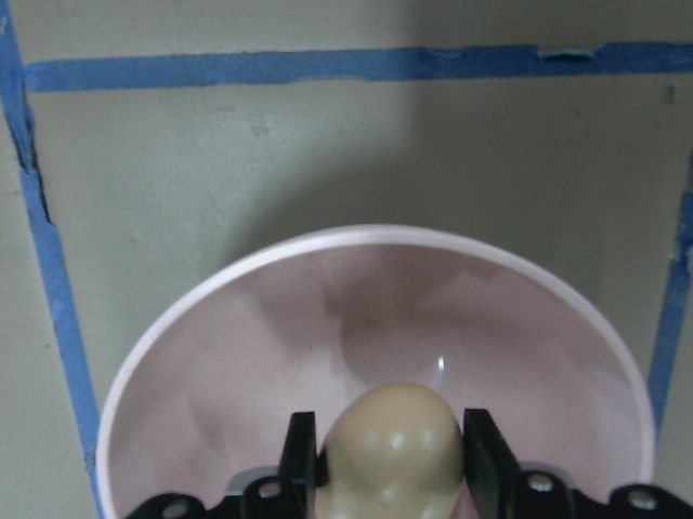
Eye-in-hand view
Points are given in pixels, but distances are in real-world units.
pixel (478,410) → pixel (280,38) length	134 millimetres
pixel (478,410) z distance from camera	152 millimetres
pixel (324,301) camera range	186 millimetres
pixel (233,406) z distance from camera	184 millimetres
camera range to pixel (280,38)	165 millimetres
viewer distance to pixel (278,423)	196 millimetres
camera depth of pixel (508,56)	168 millimetres
